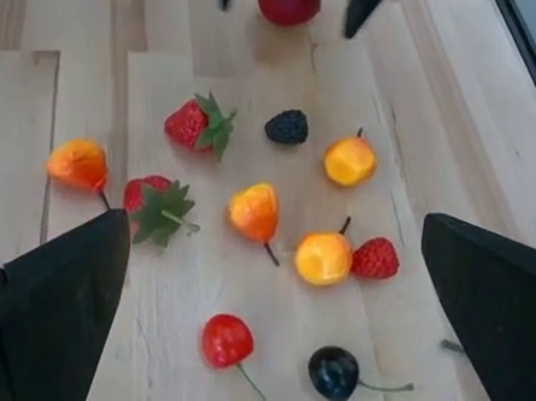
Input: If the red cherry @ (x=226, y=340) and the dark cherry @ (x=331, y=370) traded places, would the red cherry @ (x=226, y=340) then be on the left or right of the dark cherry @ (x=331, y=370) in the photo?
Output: right
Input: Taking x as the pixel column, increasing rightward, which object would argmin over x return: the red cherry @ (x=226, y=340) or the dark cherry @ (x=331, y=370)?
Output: the red cherry
